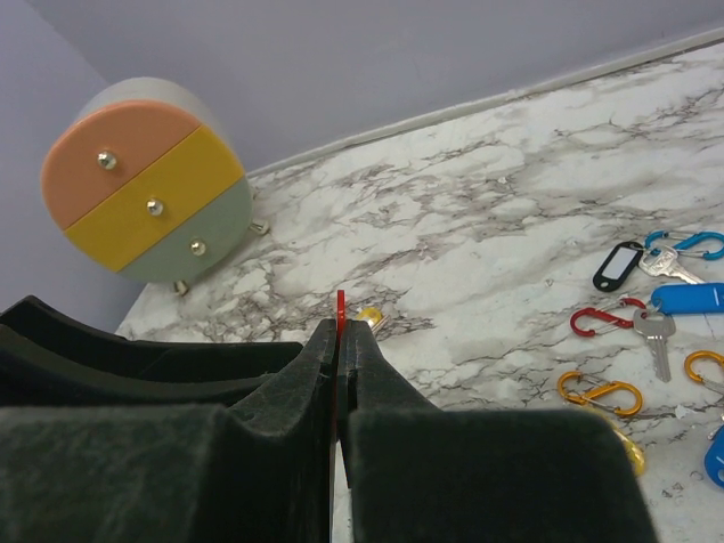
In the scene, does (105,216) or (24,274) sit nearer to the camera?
(105,216)

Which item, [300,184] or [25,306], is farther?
[300,184]

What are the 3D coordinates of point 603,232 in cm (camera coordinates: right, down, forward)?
(20.4, -3.3, 37.5)

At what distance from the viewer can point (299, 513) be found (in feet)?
0.197

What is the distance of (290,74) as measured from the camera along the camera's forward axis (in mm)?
675

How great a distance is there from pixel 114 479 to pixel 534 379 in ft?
1.098

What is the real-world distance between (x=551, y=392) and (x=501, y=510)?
0.318m

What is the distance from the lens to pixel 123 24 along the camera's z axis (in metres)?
0.679

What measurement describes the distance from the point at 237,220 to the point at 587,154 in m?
0.432

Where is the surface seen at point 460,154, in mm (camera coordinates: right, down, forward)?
(119, -142, 546)

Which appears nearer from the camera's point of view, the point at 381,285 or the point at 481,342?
the point at 481,342

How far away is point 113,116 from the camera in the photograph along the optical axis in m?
0.504

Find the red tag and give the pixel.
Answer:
[340,308]

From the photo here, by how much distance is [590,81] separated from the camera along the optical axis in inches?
20.16

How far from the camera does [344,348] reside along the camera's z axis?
4.48 inches

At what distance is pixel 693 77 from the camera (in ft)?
1.430

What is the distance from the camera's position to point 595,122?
0.463 meters

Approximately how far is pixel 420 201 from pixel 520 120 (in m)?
0.154
